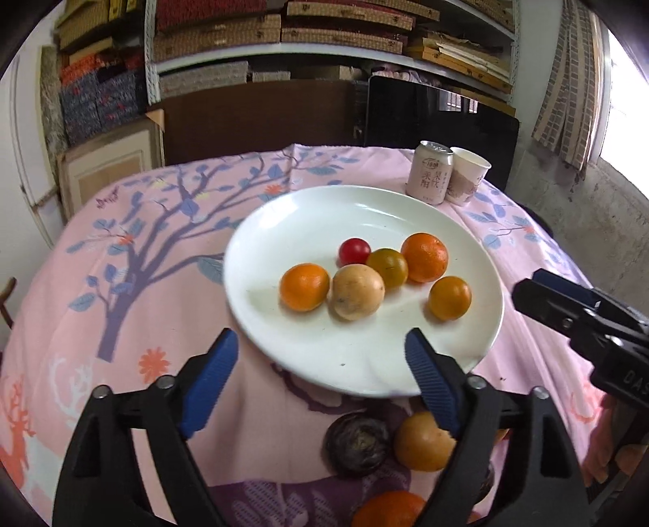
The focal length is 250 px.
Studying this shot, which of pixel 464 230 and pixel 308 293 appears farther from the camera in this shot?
pixel 464 230

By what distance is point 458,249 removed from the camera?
251mm

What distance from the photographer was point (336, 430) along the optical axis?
120mm

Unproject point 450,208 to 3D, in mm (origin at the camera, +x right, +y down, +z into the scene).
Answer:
(205, -92, 350)

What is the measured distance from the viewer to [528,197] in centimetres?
108.4

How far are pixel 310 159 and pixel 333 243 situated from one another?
0.831 ft

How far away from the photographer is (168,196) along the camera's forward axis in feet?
1.091

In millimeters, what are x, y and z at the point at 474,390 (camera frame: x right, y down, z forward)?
(51, 41, 63)

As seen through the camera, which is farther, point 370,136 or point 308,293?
point 370,136

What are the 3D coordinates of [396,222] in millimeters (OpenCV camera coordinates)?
(93, -55, 294)

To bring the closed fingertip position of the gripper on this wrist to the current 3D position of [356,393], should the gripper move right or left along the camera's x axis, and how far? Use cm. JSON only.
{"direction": "right", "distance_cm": 2.0}

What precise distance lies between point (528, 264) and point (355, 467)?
32.8cm

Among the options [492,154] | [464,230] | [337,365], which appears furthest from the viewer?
[492,154]

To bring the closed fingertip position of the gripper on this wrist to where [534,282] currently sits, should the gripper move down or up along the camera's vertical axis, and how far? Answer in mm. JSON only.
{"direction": "up", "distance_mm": 27}

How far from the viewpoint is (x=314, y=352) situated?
168 millimetres

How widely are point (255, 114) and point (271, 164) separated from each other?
65.7cm

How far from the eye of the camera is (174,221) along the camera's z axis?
28.4 cm

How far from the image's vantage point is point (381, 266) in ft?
0.651

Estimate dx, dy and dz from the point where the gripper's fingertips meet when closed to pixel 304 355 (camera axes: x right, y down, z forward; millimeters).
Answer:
(-10, 24, 28)

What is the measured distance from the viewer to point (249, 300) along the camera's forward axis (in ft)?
0.606

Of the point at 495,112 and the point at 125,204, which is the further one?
the point at 495,112

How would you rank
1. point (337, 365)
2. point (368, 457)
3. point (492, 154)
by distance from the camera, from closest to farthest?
point (368, 457) < point (337, 365) < point (492, 154)

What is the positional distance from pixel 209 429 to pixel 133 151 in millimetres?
1120

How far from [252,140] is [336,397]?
103.4 centimetres

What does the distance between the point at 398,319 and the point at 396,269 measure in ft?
0.137

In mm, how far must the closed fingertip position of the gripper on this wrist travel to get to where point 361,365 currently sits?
55

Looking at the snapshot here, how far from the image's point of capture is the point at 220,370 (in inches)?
3.49
